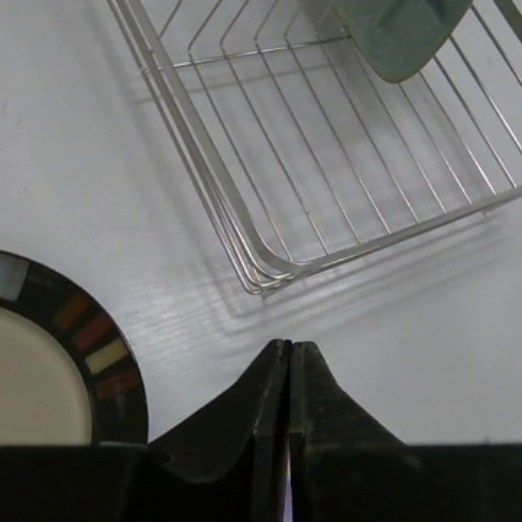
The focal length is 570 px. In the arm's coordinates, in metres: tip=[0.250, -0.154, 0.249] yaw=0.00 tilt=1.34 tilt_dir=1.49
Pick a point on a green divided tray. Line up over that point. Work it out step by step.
Green divided tray: at (402, 5)
Spot straight below the gripper: (182, 466)
Gap right in the picture ~ 0.129 m
Gap up in the picture ~ 0.348 m
Picture right, in the arm's axes = (cos(yaw), sin(yaw)) = (cos(0.00), sin(0.00)) = (1.000, 0.000)
Picture up, in the arm's axes = (-sin(yaw), cos(yaw)) = (0.000, 1.000)
Move = gap right * picture right + gap up * picture up = 0.129 * (1.000, 0.000) + 0.348 * (0.000, 1.000) = (0.129, 0.348) m
New position = tip + move = (0.250, -0.154) + (0.129, 0.348) = (0.379, 0.194) m
Distance to move = sqrt(0.129**2 + 0.348**2) = 0.371 m
Lined up before the move (within 0.02 m)? 0.371 >= 0.02, so no
